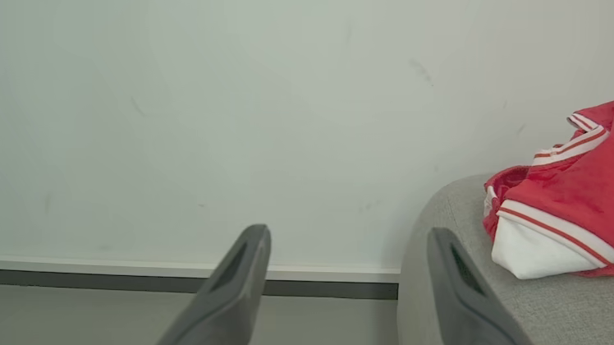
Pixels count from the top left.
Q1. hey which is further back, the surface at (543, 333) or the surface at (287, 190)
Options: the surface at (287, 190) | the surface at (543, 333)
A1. the surface at (287, 190)

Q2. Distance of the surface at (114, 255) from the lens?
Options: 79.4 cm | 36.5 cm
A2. 79.4 cm

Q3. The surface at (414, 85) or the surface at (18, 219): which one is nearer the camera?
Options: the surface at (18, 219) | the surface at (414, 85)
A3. the surface at (414, 85)

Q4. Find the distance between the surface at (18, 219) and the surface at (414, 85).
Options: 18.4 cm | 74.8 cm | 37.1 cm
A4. 74.8 cm

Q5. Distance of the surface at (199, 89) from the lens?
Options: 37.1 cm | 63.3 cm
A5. 63.3 cm

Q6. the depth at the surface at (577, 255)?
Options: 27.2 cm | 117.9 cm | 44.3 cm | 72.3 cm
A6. 27.2 cm

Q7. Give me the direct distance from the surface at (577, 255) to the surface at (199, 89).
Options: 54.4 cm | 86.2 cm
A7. 54.4 cm

